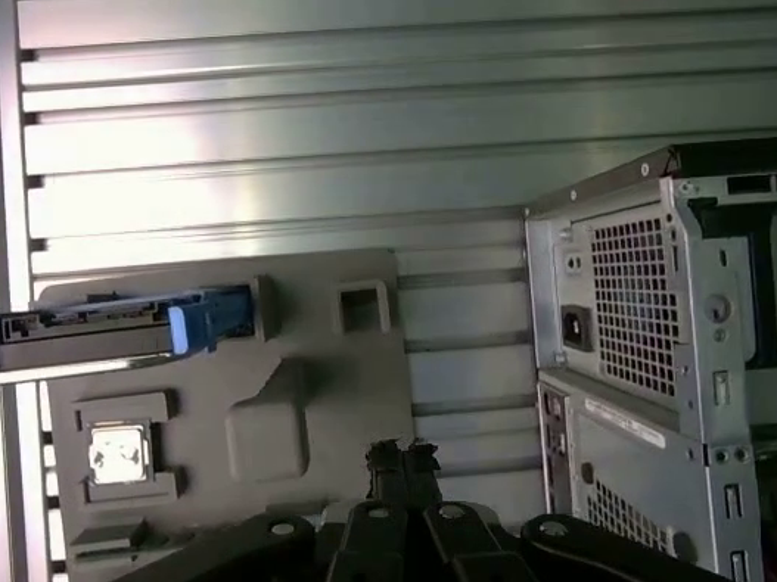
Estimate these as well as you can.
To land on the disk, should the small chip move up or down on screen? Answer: up
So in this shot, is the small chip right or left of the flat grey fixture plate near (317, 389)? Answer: left
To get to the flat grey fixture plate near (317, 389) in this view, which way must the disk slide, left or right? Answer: right
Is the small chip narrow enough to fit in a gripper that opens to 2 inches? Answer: yes
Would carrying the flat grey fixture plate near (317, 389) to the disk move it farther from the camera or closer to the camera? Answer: closer
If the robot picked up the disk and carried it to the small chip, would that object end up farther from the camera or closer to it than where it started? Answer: farther
